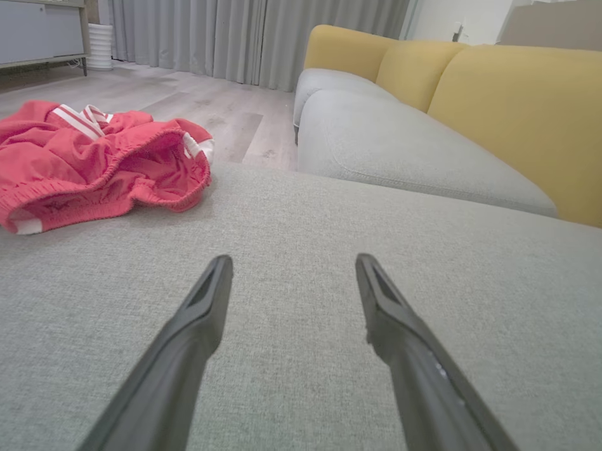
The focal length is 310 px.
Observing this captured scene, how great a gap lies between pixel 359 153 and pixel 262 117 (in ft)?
5.788

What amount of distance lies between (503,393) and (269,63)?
3766 millimetres

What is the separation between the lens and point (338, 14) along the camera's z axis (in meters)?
3.228

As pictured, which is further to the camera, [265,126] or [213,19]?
[213,19]

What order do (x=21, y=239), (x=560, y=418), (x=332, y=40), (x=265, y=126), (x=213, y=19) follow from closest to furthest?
1. (x=560, y=418)
2. (x=21, y=239)
3. (x=265, y=126)
4. (x=332, y=40)
5. (x=213, y=19)

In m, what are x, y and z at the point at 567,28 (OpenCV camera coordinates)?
(1.055, -0.782, 1.222)

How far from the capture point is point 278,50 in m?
3.369

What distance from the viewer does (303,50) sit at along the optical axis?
3.375m

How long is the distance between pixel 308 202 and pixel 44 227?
24.9cm

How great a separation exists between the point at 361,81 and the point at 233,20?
6.368 feet

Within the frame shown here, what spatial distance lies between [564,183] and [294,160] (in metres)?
1.126

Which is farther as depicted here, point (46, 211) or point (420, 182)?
point (420, 182)

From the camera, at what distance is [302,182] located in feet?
1.382

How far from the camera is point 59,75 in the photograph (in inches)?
91.76

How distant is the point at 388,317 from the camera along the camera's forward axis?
0.253 feet

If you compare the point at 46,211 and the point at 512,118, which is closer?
the point at 46,211

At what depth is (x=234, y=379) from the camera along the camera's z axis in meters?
0.170

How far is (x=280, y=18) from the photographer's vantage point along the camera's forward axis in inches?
126.73

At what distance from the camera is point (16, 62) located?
1.757 metres

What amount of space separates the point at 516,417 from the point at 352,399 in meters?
0.103

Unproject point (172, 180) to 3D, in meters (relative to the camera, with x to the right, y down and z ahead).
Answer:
(-0.133, -0.046, 0.320)

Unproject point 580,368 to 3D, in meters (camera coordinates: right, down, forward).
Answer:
(0.203, 0.104, 0.216)

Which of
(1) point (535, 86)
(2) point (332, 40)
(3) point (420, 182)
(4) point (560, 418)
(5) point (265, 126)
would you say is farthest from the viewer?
(2) point (332, 40)
